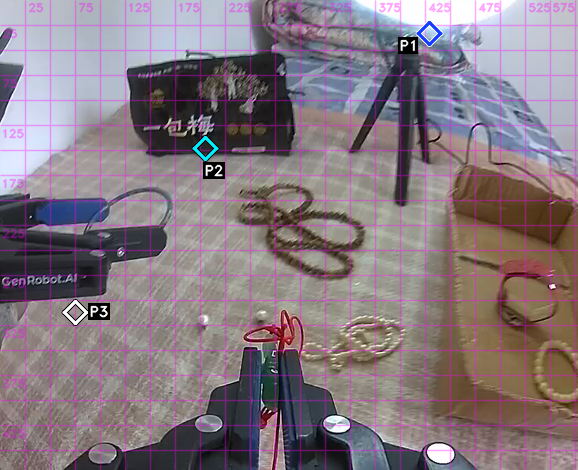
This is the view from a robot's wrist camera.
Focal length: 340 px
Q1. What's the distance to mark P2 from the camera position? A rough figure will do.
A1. 0.48 m

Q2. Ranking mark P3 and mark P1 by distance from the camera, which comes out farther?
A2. Mark P1

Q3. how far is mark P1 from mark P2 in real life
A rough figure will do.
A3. 0.92 m

